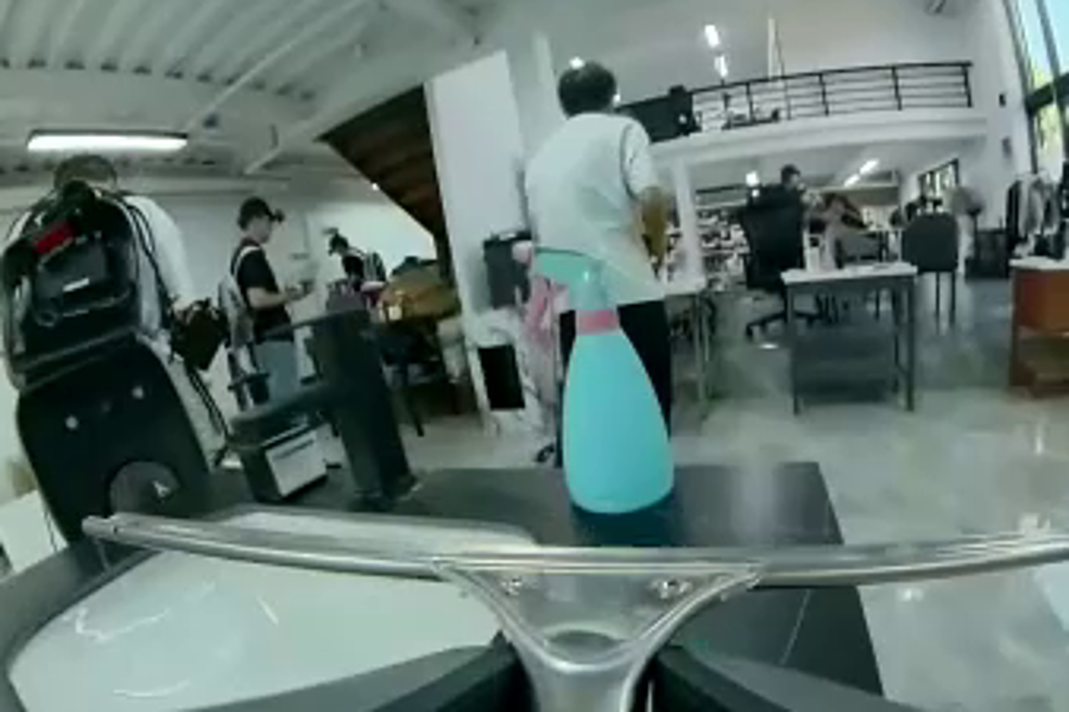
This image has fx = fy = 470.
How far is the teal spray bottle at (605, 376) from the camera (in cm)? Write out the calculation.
True size ≈ 18.4 cm
Opposite edges: (589, 257), (624, 511)
Apparent size = sqrt((624 - 589)^2 + (511 - 257)^2) = 256 px
Depth = focal length * true size / apparent size = 470 * 18.4 / 256 = 33.8 cm
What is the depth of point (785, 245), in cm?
346.0
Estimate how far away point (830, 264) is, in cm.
252.9
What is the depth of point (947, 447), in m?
1.915
